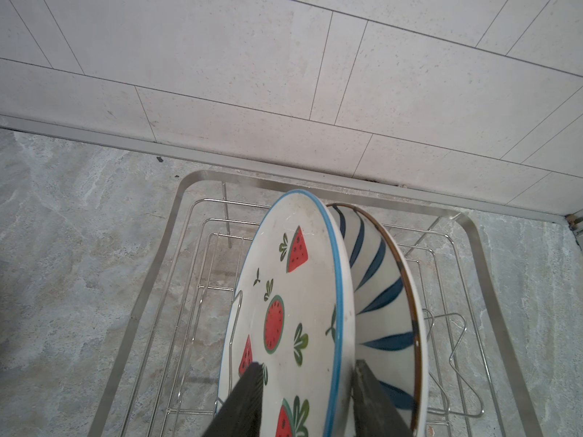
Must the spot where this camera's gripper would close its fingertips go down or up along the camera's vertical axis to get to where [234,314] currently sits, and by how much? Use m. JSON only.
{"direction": "down", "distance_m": 0.038}

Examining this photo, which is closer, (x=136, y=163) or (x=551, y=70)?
(x=551, y=70)

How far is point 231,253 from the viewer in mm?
324

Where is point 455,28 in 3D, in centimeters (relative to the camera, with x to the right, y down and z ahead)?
(17.1, -18.3, 26.2)

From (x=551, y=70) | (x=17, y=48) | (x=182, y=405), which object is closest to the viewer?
(x=182, y=405)

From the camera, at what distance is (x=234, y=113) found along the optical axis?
1.207 feet

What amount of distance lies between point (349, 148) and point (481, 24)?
191 mm

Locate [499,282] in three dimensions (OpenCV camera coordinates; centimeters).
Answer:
(32.1, 9.2, 35.7)

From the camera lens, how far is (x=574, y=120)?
32.2cm

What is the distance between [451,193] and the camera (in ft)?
1.49

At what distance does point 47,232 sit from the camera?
1.005 feet

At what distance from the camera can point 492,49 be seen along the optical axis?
0.27 m

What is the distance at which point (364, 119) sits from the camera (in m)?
0.36

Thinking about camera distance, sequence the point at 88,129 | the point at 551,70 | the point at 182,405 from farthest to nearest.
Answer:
1. the point at 88,129
2. the point at 551,70
3. the point at 182,405

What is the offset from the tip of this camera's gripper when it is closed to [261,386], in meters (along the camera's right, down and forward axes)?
(-0.013, 0.001, -0.004)

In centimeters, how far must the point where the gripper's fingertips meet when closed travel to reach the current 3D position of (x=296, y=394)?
5.2

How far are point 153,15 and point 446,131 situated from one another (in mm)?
389

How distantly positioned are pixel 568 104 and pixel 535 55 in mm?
96

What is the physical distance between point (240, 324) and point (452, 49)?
1.175 feet

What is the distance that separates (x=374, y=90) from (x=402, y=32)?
0.06 meters

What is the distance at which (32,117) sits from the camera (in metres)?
0.40

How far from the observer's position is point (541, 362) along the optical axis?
30.6cm

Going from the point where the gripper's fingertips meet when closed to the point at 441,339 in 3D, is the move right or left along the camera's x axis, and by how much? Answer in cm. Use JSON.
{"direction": "right", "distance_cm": 19.5}

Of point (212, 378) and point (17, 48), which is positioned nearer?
point (212, 378)

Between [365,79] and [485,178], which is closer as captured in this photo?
[365,79]

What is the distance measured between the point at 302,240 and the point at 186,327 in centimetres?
18.8

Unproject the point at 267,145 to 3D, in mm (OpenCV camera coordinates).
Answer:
(-39, -108, 408)
